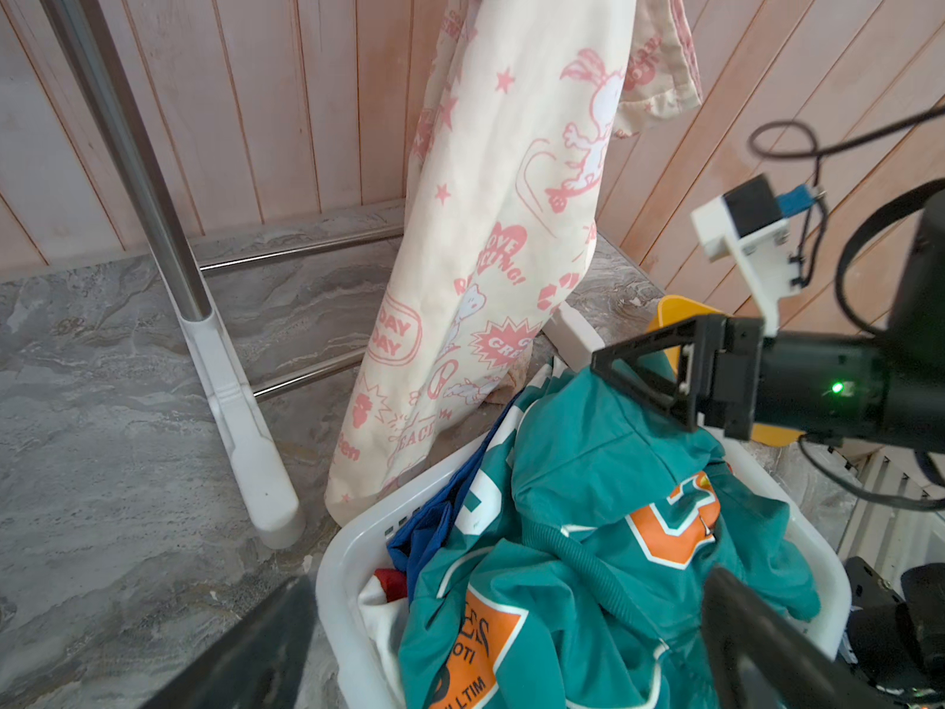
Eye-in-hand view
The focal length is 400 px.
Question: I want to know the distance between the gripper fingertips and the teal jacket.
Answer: 142 mm.

